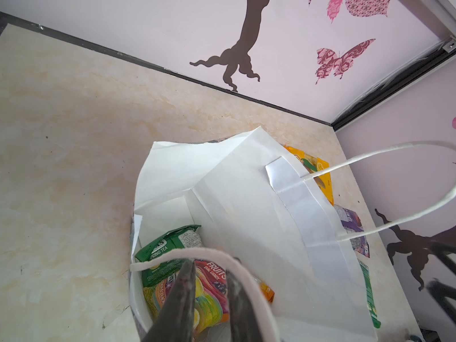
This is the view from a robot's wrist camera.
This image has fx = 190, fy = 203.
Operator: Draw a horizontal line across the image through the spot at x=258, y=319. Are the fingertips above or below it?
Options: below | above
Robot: above
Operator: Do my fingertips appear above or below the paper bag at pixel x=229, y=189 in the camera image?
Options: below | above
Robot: below
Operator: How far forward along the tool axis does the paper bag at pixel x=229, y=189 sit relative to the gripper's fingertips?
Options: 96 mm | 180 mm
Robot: 180 mm
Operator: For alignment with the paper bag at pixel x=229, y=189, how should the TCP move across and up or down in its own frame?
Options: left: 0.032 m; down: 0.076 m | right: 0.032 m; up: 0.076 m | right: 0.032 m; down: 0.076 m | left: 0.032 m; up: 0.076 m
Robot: right: 0.032 m; down: 0.076 m
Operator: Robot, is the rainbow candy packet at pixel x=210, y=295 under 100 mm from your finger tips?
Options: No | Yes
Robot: No
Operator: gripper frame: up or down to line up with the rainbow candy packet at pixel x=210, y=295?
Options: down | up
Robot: down
